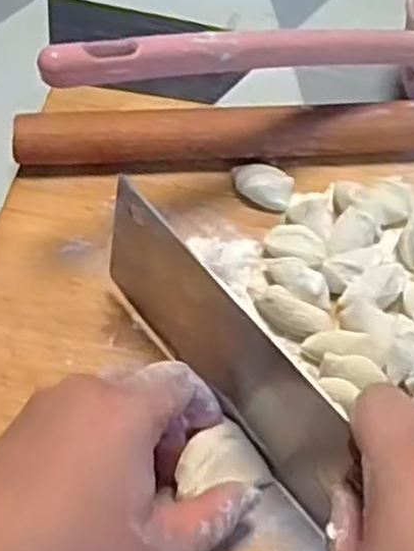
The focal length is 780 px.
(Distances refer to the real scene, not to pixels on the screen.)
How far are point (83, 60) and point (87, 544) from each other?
0.677 ft

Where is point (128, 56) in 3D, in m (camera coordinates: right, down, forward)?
(-0.037, -0.103, 0.358)

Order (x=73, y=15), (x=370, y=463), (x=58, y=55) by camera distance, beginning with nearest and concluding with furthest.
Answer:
(x=370, y=463) → (x=58, y=55) → (x=73, y=15)

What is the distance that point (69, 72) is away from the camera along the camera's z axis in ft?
1.150

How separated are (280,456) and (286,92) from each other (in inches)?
10.97

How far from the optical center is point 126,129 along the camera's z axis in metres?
0.448

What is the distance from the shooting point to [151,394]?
0.312 meters

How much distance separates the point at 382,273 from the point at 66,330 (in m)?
0.170

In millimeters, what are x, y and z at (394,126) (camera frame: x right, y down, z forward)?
(114, -91, 475)

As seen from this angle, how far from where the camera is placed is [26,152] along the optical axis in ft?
1.468

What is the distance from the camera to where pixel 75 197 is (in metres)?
0.458

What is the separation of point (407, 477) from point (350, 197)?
8.50 inches

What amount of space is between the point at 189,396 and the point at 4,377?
112 millimetres

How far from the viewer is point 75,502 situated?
0.956ft

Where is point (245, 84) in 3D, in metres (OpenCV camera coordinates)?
(0.027, -0.135, 0.542)

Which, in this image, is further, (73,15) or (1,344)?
(73,15)

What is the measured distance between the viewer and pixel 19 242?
1.424 feet

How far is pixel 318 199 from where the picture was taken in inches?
18.07

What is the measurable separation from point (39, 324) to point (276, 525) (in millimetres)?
155

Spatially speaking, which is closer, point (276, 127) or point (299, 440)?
point (299, 440)

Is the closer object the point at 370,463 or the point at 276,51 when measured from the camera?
the point at 370,463

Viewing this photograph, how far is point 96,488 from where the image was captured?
29.5cm

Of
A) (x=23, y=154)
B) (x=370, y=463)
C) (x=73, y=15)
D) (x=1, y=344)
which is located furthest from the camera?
(x=73, y=15)
